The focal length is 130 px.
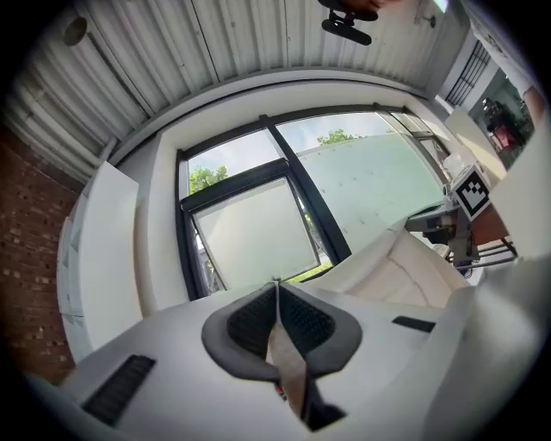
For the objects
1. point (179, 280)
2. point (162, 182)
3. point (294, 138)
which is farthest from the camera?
point (294, 138)

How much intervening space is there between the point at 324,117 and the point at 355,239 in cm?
136.6

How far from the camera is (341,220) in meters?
0.826

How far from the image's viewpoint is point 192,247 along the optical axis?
2.524ft

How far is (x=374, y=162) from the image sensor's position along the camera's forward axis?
0.962m

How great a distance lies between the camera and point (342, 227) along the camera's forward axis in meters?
0.810

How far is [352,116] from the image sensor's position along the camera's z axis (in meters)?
1.203

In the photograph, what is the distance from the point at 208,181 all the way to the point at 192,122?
605 millimetres

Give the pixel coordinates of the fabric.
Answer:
(396, 268)

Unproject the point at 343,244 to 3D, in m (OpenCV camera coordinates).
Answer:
(0.374, 0.136, 0.675)

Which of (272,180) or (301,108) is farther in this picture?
(301,108)

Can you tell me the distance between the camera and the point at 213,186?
90.3 cm

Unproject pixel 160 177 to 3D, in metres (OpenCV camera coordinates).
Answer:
(-0.829, -0.309, 0.722)

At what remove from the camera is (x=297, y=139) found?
3.598 ft

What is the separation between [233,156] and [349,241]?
3.905ft

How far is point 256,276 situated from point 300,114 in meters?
1.649

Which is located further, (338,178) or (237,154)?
(237,154)

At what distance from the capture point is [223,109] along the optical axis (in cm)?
92.9
